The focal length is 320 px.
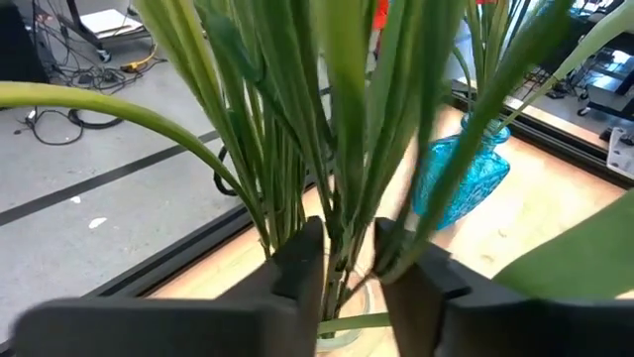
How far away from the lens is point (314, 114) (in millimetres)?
79

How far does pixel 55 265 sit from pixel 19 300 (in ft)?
0.469

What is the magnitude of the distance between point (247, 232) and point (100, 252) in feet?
3.994

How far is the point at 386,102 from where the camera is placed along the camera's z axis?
75mm

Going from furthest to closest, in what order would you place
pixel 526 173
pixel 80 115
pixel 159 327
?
pixel 80 115 → pixel 526 173 → pixel 159 327

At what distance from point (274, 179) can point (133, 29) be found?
2972 millimetres

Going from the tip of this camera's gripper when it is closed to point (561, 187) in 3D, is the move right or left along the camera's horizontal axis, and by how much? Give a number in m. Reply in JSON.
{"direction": "right", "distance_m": 0.349}

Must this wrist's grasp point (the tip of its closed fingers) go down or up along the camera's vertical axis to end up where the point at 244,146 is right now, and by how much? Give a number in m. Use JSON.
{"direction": "up", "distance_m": 0.030}

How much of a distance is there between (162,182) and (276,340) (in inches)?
66.22

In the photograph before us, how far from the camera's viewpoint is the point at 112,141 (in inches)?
67.60

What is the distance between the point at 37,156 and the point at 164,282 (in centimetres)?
180.2

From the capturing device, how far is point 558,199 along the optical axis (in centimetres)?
45.1

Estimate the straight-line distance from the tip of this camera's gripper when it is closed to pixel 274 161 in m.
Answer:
0.036

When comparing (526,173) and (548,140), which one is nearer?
(526,173)

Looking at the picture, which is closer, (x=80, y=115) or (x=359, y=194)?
(x=359, y=194)

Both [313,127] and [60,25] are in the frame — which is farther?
[60,25]

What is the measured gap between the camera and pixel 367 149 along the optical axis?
82mm

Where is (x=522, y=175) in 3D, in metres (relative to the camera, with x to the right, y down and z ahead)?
(0.306, -0.010, 0.481)

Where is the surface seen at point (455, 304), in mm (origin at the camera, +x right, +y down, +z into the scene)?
(24, 21, 56)

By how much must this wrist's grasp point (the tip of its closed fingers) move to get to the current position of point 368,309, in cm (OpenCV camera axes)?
(3.2, 9.4, 17.3)

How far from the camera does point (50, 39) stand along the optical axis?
2166 millimetres

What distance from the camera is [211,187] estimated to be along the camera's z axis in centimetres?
157.1

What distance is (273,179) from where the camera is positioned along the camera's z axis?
0.339ft

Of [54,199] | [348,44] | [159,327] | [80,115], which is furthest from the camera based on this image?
[80,115]

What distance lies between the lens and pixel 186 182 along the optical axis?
157.0 centimetres

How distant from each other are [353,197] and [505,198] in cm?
42.2

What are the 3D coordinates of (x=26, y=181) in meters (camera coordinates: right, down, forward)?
(-1.318, 0.001, 1.424)
